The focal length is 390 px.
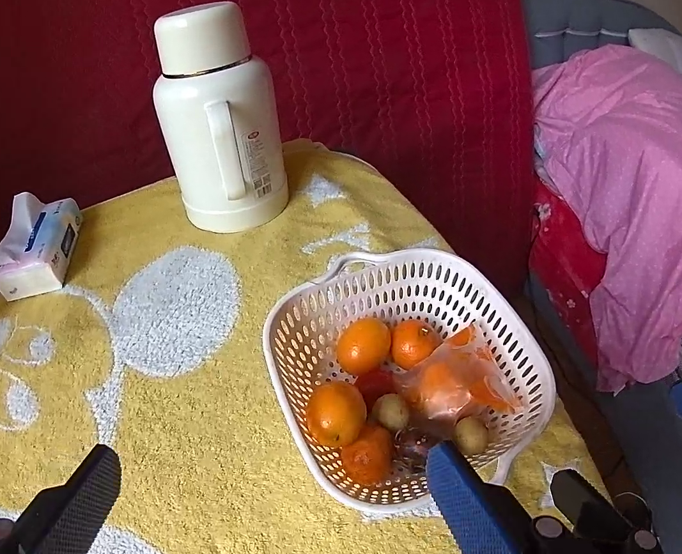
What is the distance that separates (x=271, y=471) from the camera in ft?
0.80

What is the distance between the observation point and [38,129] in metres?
0.66

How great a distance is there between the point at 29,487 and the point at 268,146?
39.5cm

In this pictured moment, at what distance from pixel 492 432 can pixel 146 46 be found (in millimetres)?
903

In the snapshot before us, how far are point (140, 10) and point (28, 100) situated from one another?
325 millimetres

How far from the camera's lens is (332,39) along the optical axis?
2.605 feet

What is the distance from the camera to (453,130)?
95.8 cm

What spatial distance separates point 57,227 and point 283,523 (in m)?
0.41

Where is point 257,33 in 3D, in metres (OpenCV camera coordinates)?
(-0.155, -0.551, 0.744)

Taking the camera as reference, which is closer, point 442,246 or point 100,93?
point 442,246

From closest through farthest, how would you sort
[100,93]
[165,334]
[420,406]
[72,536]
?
1. [72,536]
2. [420,406]
3. [165,334]
4. [100,93]

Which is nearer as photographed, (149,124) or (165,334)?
(165,334)

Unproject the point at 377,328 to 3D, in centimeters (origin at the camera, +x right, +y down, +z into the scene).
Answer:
(2.7, 3.7, 28.6)

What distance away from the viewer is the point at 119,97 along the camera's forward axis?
70.6 cm

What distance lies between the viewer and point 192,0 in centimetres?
65.7

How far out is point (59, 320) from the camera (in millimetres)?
327

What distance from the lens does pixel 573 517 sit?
4.08 inches

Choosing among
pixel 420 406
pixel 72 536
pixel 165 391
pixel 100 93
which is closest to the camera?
pixel 72 536

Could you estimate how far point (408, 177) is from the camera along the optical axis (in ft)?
3.23

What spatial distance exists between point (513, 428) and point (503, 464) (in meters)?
0.05

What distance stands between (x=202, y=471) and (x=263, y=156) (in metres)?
0.30

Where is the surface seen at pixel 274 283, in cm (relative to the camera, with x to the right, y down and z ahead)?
(-6.2, 0.6, 36.3)

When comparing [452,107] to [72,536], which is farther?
[452,107]
